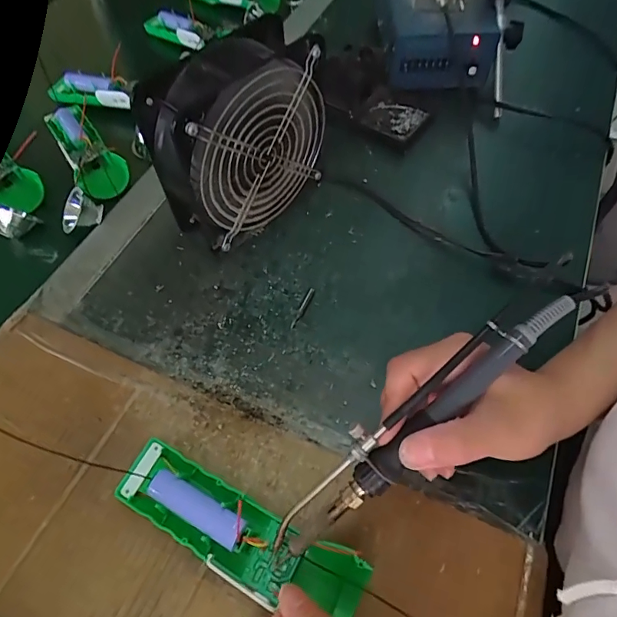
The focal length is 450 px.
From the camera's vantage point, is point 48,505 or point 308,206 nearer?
point 48,505

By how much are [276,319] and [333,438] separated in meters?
0.11

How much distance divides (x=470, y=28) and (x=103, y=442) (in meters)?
0.43

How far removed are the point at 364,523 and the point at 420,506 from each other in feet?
0.13

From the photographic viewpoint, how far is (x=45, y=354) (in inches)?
13.46

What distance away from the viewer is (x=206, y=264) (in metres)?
0.39

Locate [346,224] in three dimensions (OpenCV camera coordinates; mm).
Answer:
(35, -78, 418)

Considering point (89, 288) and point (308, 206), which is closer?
point (89, 288)

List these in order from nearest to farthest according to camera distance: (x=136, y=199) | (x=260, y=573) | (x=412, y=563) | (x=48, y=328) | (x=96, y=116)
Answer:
(x=260, y=573) → (x=412, y=563) → (x=48, y=328) → (x=136, y=199) → (x=96, y=116)

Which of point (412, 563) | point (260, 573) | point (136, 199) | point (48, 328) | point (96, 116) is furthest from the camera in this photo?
point (96, 116)

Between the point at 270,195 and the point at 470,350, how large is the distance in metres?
0.23

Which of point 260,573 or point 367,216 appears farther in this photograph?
point 367,216

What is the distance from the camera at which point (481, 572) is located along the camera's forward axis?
276 millimetres

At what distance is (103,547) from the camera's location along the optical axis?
28.2 cm

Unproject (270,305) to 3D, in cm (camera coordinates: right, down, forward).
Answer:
(-3.2, -0.2, 37.8)

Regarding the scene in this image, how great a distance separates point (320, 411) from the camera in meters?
0.34

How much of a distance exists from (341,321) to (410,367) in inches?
5.20

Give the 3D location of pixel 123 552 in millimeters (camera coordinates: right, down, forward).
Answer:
(-114, 151, 280)

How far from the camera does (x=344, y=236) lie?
0.41 meters

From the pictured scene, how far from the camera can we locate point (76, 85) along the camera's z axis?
458 millimetres

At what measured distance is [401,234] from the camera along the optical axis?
416mm

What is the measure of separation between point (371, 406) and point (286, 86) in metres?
0.24

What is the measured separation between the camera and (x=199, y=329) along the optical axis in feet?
1.20
